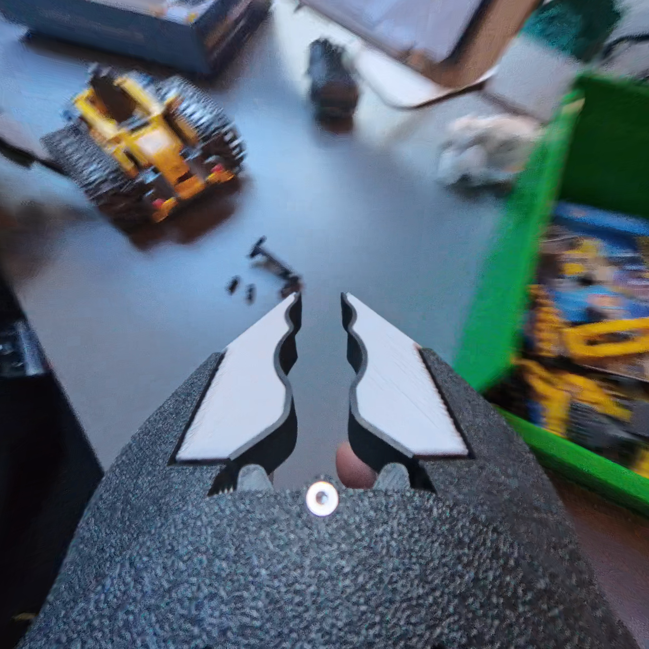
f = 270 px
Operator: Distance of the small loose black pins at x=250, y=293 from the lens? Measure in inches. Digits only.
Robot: 10.0
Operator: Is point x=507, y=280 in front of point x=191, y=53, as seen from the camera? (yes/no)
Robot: yes
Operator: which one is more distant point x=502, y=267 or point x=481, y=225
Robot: point x=481, y=225
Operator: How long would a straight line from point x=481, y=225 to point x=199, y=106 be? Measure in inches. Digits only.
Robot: 12.5
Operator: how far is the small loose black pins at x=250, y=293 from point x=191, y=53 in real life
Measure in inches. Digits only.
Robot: 13.5
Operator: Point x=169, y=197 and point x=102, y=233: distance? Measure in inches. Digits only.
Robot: 3.4
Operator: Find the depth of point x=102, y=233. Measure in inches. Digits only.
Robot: 10.9
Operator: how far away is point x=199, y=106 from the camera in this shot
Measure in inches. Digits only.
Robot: 10.9
